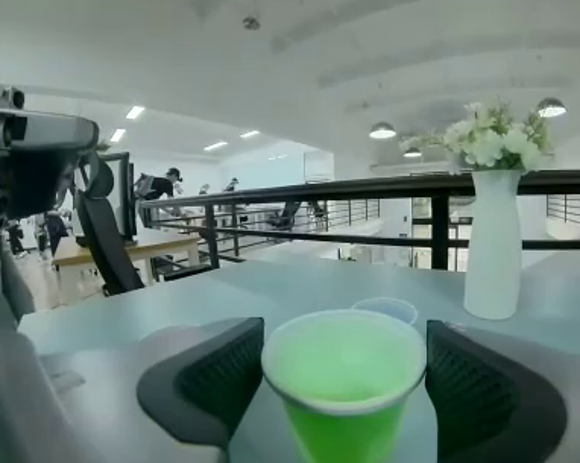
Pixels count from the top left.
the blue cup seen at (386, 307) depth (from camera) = 251 millimetres
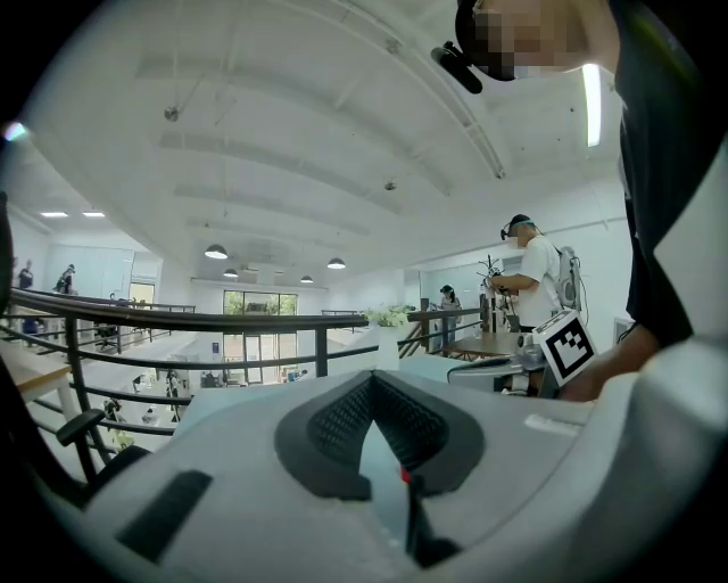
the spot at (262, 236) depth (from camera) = 4636 millimetres
